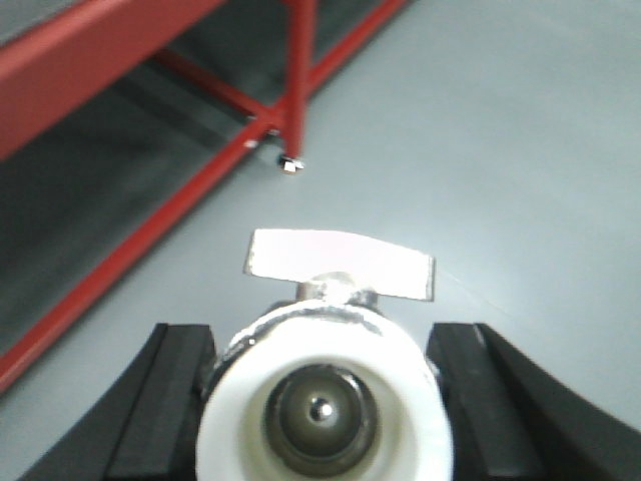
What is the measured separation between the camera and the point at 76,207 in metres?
1.307

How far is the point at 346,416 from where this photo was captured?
13.0 centimetres

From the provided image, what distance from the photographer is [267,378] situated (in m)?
0.112

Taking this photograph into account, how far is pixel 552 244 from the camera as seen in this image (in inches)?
52.48

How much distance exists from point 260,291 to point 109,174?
1.795 ft

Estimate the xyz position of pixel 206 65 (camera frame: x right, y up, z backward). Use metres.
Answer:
(-0.365, 0.512, -1.606)

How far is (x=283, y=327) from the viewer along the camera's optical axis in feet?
0.358

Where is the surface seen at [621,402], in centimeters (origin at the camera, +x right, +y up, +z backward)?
(68.9, -40.8, -114.0)

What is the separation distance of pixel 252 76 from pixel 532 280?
40.36 inches

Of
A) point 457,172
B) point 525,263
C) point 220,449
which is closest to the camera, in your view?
point 220,449

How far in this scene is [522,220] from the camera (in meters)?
1.361

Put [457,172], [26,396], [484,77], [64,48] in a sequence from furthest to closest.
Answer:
[484,77] > [457,172] > [26,396] > [64,48]

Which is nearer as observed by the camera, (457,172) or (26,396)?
(26,396)

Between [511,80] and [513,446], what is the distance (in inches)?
67.42

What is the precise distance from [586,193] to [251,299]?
98.4cm

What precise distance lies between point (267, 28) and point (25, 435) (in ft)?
4.527

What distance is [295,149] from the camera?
1.377 m

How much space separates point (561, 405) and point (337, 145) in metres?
1.377

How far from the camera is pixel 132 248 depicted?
1.186 m

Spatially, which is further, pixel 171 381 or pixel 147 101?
pixel 147 101

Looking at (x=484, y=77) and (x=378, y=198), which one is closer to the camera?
(x=378, y=198)

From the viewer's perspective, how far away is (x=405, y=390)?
0.359ft

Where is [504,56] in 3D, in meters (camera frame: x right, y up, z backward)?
(0.622, 0.566, -1.684)
